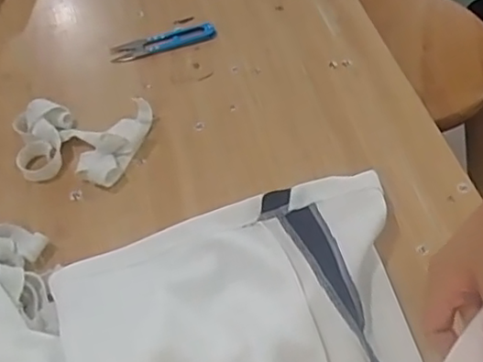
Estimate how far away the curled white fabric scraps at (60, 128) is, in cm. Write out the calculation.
Opposite edges: (13, 125), (152, 124)
Real span ≈ 13.6 cm
Apparent span = √((152 - 13)² + (125 - 124)²) = 139 px
Focal length ≈ 600 px
Distance = focal length · real span / apparent span = 600 · 13.6 / 139 = 58.7 cm
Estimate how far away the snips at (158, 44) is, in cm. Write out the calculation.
Opposite edges: (112, 58), (217, 31)
Real span ≈ 12.5 cm
Apparent span = √((217 - 112)² + (58 - 31)²) = 108 px
Distance = focal length · real span / apparent span = 600 · 12.5 / 108 = 69.4 cm
